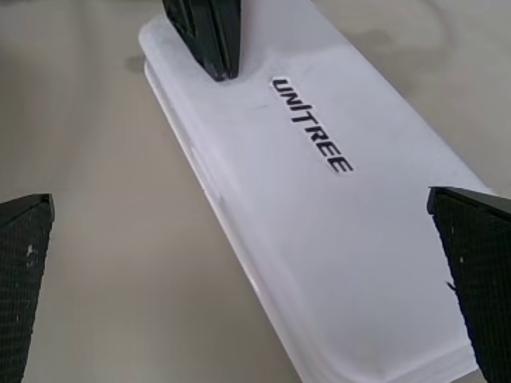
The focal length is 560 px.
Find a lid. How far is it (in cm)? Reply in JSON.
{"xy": [316, 164], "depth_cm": 21.5}
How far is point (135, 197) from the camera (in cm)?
23.6
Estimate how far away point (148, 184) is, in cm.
23.9
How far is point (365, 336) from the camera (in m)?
0.173
